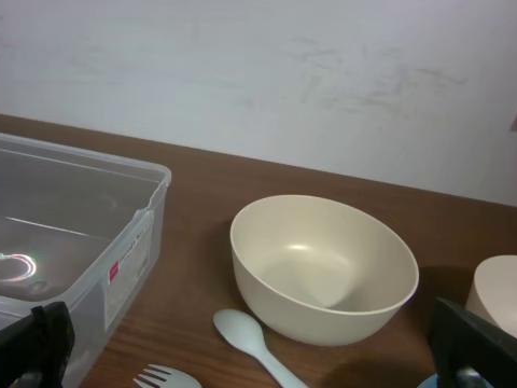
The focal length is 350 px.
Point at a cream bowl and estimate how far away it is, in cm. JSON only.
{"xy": [326, 271], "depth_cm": 38.0}
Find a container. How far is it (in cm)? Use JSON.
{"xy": [32, 215], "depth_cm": 38.1}
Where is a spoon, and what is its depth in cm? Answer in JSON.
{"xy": [238, 327], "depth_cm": 29.4}
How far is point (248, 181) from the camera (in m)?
0.559
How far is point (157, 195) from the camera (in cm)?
29.9
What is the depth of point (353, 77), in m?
0.554
